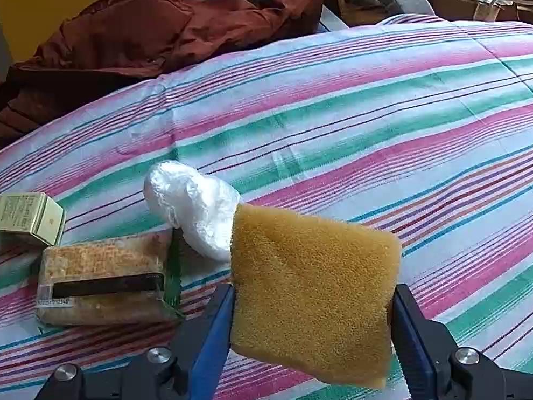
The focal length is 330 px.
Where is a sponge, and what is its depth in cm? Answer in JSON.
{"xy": [314, 282], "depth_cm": 11.1}
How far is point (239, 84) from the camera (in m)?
0.26
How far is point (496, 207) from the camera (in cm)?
19.8
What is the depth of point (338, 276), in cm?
11.1
